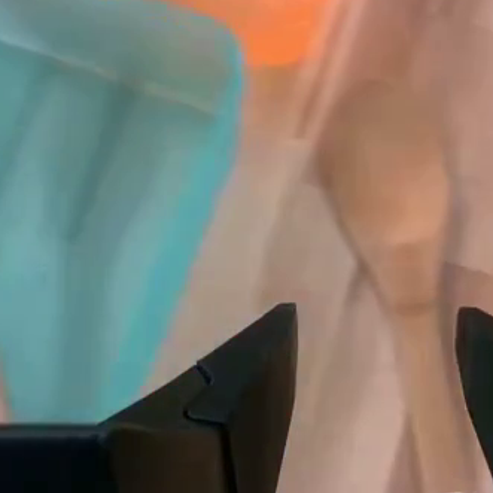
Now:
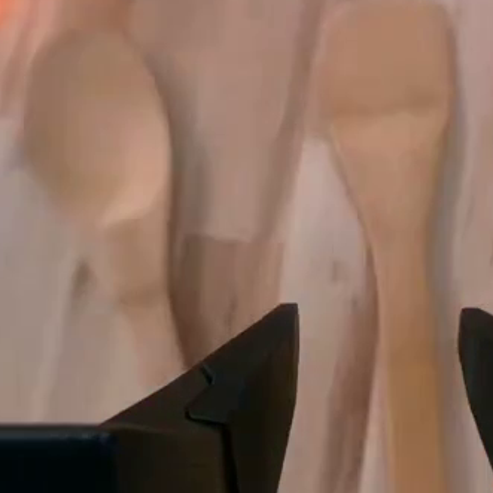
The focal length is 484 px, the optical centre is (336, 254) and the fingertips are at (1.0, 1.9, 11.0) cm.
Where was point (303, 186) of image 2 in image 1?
out of view
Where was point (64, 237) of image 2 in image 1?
[347, 250]
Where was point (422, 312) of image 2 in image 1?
out of view
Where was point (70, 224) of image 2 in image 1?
[357, 239]
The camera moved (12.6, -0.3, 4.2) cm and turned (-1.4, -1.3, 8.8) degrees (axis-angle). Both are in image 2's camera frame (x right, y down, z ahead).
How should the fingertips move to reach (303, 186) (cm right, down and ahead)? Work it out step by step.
Same point in image 1: out of view, so can't triangulate
Estimated depth ≈ 21.1 cm
Right of the camera = (x − centre x) × depth / focal length = (303 − 336) × 21.1 / 484 = -1.4 cm
Down from the camera = (y − centre y) × depth / focal length = (186 − 254) × 21.1 / 484 = -3.0 cm
Offset = (right, down, depth) − fingertips = (-1.4, -3.0, 21.1) − (1.0, 1.9, 11.0) = (-2.4, -4.9, 10.1) cm
Would closing now pinch that exact spot? no
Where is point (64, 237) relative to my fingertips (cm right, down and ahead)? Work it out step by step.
Same point in image 1: (347, 250)
Lens distortion: small
With the camera's turn undone = (347, 250) rotated by (1.4, 1.3, -8.8) degrees = (356, 236)
Parallax in x = 356 − 64 = 292 px
Pixels from centre = 356 − 336 = 20 px
Depth = (focal length × move right − pixels from centre × move ahead) / parallax = (484 × 12.6 − 20 × 4.2) / 292 = (6098.4 − 84) / 292 = 6014.4 / 292 = 20.6 cm
Right of the camera = (x − centre x) × depth / focal length = (64 − 336) × 20.6 / 484 = -11.6 cm
Down from the camera = (y − centre y) × depth / focal length = (237 − 254) × 20.6 / 484 = -0.7 cm
Offset = (right, down, depth) − fingertips = (-11.6, -0.7, 20.6) − (1.0, 1.9, 11.0) = (-12.6, -2.6, 9.6) cm
Would closing now pinch that exact spot? no
